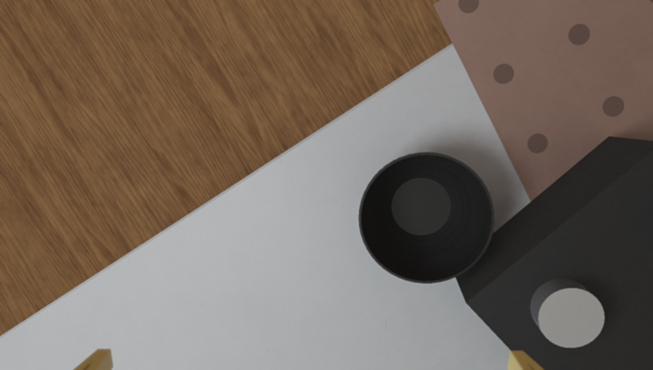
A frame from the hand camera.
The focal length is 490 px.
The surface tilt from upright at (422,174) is 47°.
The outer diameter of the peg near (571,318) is 0.035 meters.
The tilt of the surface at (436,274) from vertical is 8°.
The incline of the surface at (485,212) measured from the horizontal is 79°.
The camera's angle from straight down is 11°.
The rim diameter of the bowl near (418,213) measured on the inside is 0.084 meters.
